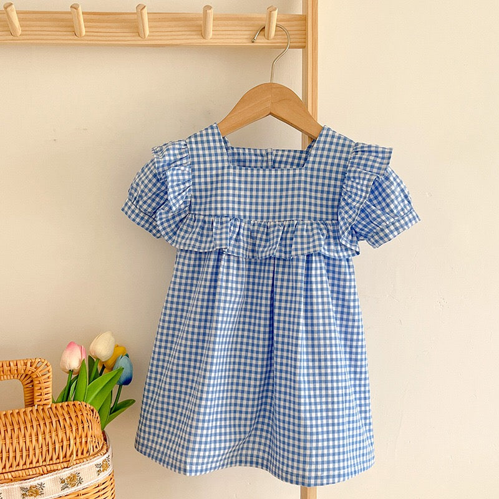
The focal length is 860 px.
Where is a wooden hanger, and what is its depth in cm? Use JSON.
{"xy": [271, 105], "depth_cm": 123.1}
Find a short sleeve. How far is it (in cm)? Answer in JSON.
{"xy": [373, 198], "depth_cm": 120.7}
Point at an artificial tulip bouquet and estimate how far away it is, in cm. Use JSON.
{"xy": [96, 376], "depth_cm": 126.5}
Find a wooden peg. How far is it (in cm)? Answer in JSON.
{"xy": [142, 20], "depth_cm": 122.9}
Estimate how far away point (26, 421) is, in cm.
111.8
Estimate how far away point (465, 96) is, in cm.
134.9
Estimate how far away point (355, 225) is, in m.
1.220
